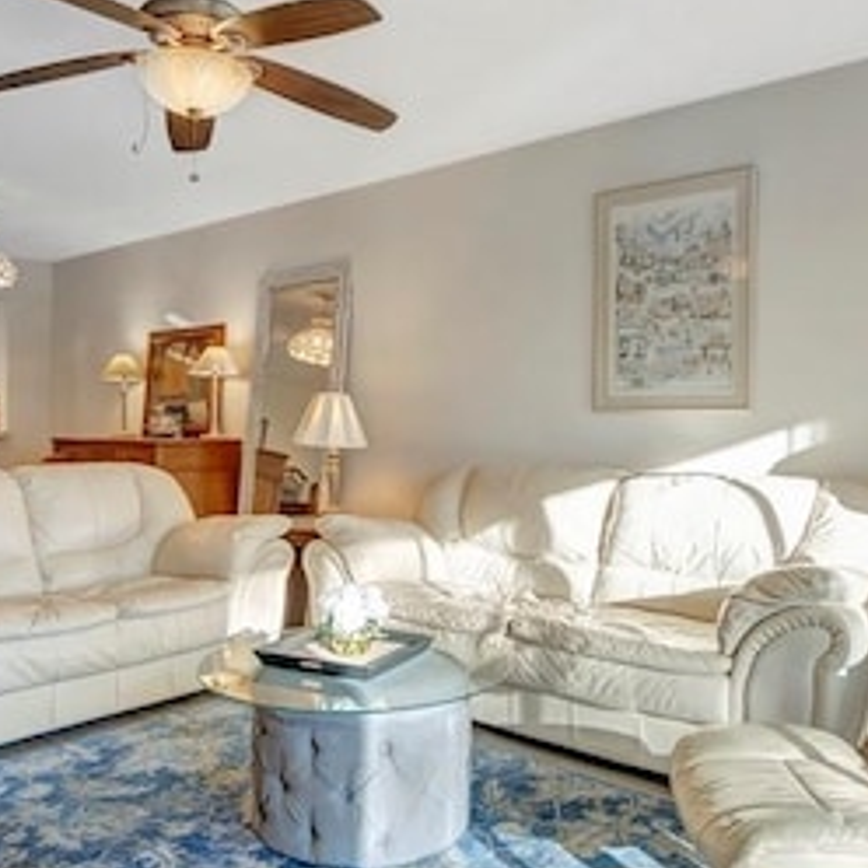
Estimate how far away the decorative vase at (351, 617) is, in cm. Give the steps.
Edge pixels: (351, 583), (351, 661)
Actual span ≈ 22.2 cm
Apparent span = 661 − 583 = 78 px
Focal length ≈ 920 px
Depth = focal length × actual span / apparent span = 920 × 22.2 / 78 = 261.8 cm
